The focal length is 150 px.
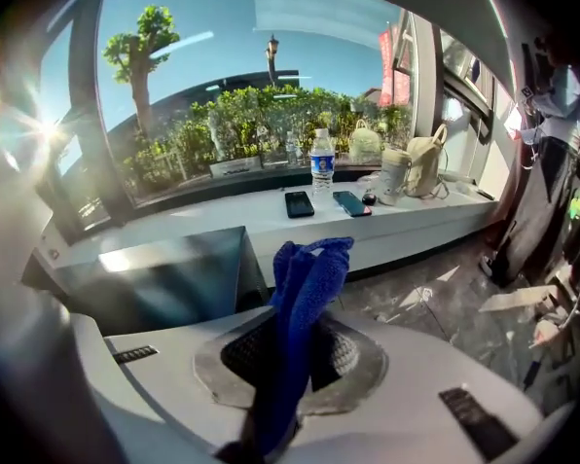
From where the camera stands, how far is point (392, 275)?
0.658 metres

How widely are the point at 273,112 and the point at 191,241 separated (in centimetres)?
60.2

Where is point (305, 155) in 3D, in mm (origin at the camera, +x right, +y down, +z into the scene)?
(69, -359, 642)

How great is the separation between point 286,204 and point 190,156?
50.9 cm

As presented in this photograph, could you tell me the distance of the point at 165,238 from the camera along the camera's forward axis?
410 millimetres

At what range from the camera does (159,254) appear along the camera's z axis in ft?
0.655

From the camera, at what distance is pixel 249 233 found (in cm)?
39.6

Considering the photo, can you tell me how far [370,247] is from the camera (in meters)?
0.517

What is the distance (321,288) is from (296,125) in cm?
69.0

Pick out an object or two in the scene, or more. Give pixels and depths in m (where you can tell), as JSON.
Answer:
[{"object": "water bottle", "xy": [320, 166]}, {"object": "white window ledge", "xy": [269, 221]}, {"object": "fridge", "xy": [162, 274], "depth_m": 0.167}, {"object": "cloth", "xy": [303, 284], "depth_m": 0.093}]

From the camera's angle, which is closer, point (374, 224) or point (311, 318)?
point (311, 318)

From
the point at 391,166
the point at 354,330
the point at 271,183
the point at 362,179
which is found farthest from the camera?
the point at 271,183

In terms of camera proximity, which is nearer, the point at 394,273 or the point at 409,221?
the point at 409,221

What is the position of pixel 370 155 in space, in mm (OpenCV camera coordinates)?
(428, -414, 680)

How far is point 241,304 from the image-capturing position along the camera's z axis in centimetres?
15.1

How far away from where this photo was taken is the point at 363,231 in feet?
1.472

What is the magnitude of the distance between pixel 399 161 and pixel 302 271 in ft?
1.586

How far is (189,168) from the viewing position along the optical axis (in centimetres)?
58.4
